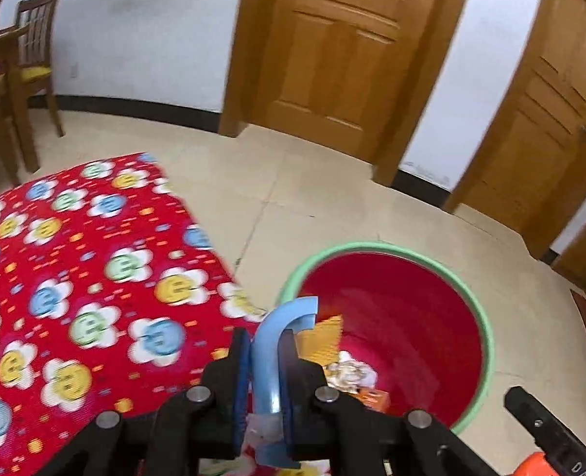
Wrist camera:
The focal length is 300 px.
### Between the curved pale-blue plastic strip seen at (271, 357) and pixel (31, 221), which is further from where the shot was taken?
pixel (31, 221)

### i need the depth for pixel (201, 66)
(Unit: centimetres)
132.8

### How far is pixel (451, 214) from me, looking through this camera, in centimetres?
158.7

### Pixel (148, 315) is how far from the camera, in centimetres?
18.8

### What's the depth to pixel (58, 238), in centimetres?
21.2

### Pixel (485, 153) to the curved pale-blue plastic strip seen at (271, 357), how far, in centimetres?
167.7

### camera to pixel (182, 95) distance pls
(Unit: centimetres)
144.6

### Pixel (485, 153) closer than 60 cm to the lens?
no

